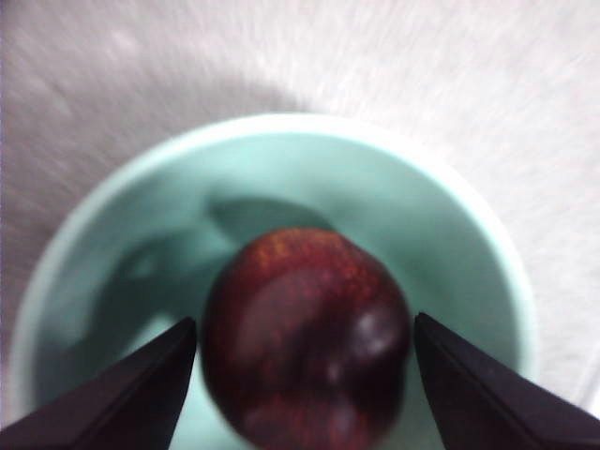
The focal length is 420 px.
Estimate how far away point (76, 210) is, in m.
0.143
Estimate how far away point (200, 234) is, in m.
0.139
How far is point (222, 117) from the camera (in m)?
0.147
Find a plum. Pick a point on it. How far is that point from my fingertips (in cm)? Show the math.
Where the fingertips would meet: at (310, 327), depth ≈ 12.3 cm
Plum: at (305, 338), depth ≈ 9.6 cm
Ahead = object depth − fingertip depth = 9.6 − 12.3 = -2.7 cm
Right of the fingertips ≈ -0.1 cm
Down from the fingertips ≈ -0.4 cm
Distance = √(ahead² + right² + down²) = √((-2.7)² + (-0.1)² + (-0.4)²) = 2.7 cm
